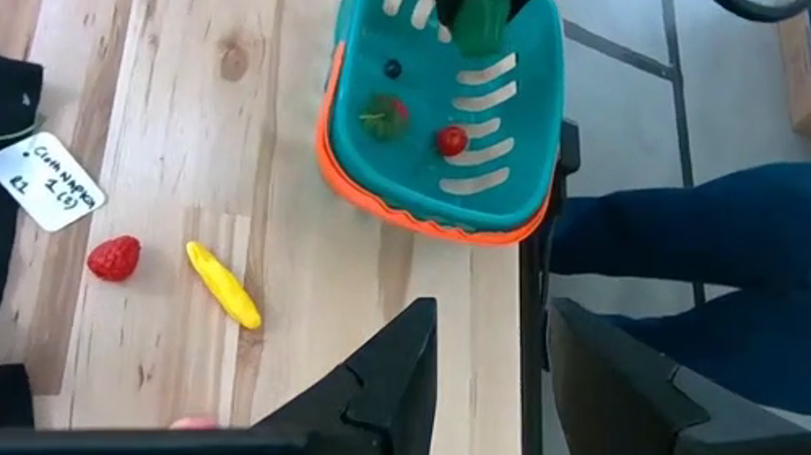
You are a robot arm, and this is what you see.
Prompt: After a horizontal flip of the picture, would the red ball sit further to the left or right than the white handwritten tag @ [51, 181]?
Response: left

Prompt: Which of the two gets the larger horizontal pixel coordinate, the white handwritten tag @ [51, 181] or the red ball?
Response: the red ball

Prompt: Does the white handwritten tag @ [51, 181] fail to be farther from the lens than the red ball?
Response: yes

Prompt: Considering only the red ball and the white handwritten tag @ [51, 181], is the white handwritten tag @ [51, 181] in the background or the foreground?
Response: the foreground

